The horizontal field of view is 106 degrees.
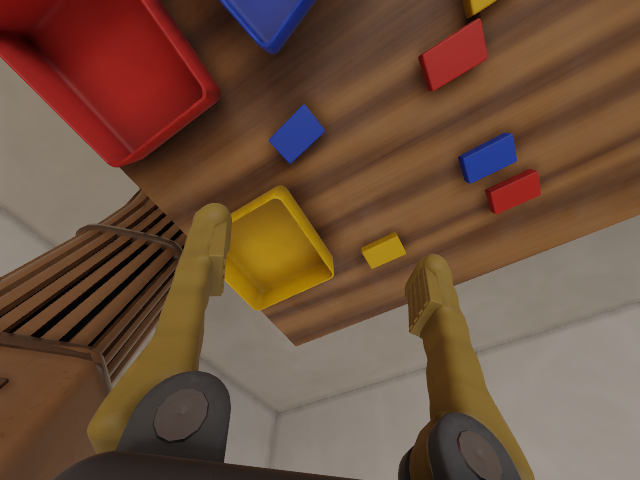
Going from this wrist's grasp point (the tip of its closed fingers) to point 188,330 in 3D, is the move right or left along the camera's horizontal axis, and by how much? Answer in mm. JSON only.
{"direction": "left", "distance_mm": 38}

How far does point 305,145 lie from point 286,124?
0.030m

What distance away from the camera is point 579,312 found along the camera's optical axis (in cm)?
152.1

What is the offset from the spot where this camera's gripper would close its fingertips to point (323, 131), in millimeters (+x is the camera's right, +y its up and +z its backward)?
(1, 128, -137)

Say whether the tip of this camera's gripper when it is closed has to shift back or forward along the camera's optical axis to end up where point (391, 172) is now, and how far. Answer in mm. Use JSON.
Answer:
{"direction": "forward", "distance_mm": 174}

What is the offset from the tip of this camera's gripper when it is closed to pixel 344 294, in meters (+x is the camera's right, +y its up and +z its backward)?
(0.039, -0.087, -0.279)

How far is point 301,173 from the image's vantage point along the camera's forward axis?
0.310 m

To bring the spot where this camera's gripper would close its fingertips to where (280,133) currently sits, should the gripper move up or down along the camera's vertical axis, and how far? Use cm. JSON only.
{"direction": "up", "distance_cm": 12.6}

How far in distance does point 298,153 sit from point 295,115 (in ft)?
0.130

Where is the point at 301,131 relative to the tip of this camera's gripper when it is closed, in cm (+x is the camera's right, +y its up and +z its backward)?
(-2.4, 12.7, -13.7)

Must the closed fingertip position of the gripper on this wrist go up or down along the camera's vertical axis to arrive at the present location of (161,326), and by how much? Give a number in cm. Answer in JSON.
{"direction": "down", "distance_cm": 1.7}

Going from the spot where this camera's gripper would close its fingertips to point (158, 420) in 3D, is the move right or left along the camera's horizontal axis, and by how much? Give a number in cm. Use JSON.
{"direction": "left", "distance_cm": 3.3}

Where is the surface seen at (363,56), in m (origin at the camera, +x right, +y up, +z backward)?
(0.045, 0.188, -0.250)

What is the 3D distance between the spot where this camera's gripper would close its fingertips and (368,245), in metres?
0.234

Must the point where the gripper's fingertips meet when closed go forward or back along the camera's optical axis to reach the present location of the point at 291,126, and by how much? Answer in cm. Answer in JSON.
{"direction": "forward", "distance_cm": 13.4}

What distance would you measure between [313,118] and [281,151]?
51 mm

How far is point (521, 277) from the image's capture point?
1.381 meters

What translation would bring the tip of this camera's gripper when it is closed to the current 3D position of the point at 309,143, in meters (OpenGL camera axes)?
(-0.015, 0.117, -0.143)

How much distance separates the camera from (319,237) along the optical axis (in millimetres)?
350

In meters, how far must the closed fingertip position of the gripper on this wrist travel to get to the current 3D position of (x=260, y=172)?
0.212
